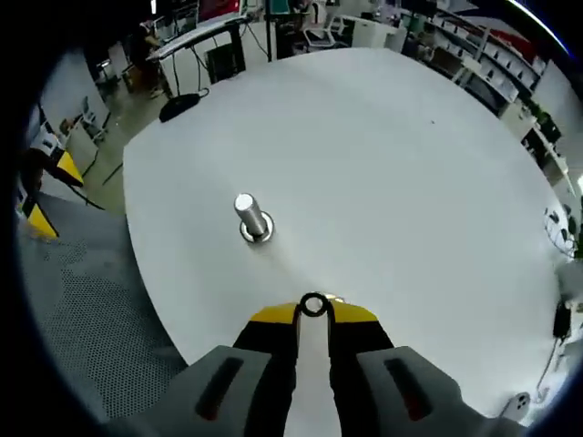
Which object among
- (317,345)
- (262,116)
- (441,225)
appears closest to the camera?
(317,345)

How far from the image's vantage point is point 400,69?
47.3cm

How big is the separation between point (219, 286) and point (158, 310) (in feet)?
0.319

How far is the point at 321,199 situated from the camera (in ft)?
0.751

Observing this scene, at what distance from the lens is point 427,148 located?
0.279m

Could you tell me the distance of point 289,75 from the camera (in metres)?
0.392

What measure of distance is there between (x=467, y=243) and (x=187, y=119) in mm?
561

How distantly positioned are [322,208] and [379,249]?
80mm

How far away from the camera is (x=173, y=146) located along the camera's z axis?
0.282 metres

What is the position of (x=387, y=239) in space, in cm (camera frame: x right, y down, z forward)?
(9.4, 2.5, 20.7)

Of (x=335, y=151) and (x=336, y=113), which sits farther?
(x=336, y=113)

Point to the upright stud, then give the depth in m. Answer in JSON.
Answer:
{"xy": [251, 218], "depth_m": 0.161}

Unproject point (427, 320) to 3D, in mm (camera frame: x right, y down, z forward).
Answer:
(139, 116, 165)

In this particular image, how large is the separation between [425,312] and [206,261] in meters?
0.257

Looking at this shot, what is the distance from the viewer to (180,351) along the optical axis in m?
0.146

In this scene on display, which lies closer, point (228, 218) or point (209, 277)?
point (209, 277)

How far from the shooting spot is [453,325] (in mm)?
157

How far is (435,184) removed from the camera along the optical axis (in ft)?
0.802
